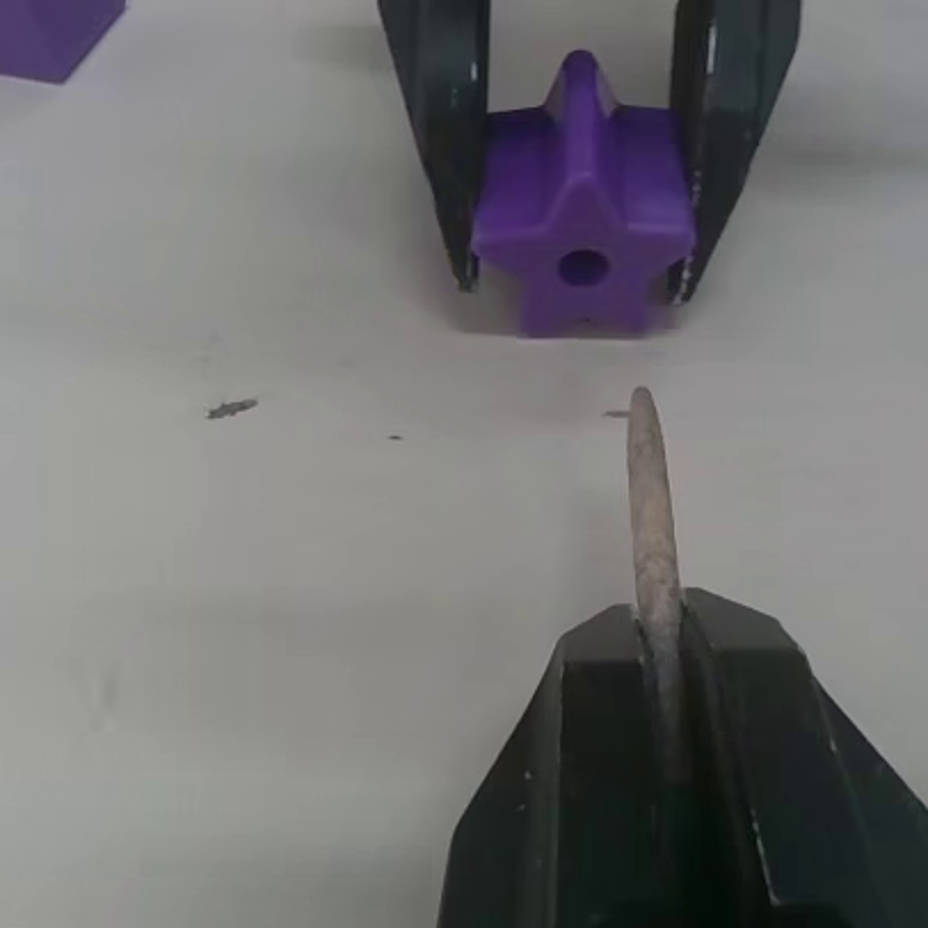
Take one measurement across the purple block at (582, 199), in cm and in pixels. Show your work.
Actual size: about 3.8 cm
Opposite edges: (579, 53), (586, 318)
Apparent size = sqrt((586 - 579)^2 + (318 - 53)^2) = 265 px
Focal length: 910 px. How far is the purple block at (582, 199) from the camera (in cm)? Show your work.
Depth = focal length * actual size / apparent size = 910 * 3.8 / 265 = 13.0 cm
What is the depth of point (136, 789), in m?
0.106
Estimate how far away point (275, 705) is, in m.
0.111
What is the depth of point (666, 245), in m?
0.127
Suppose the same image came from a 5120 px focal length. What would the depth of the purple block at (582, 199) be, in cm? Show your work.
Depth = focal length * actual size / apparent size = 5120 * 3.8 / 265 = 73.4 cm
